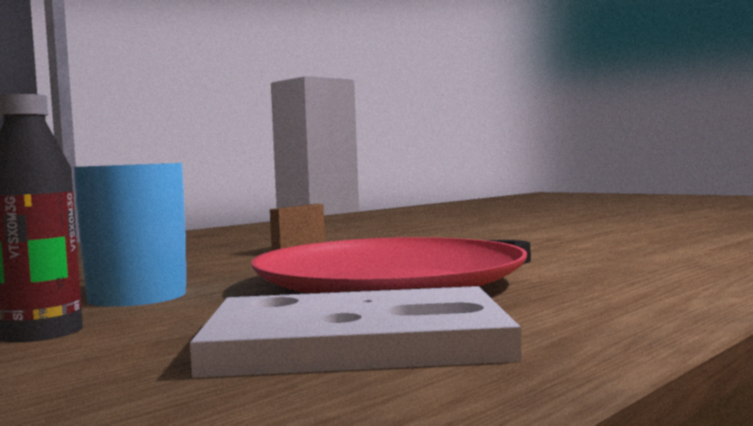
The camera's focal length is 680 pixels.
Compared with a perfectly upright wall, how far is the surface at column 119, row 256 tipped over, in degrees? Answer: 2
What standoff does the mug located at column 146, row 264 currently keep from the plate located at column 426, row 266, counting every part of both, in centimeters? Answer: 5.9
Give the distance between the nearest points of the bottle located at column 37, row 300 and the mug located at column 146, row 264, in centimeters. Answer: 5.0
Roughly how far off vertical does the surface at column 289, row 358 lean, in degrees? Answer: 0
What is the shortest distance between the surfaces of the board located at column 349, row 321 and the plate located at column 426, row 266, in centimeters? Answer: 0.7
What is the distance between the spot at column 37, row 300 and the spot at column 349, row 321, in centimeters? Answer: 21.2
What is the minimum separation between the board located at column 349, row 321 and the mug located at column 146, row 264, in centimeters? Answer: 11.5
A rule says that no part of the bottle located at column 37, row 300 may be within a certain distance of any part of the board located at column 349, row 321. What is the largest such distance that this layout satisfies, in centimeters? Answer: 10.4
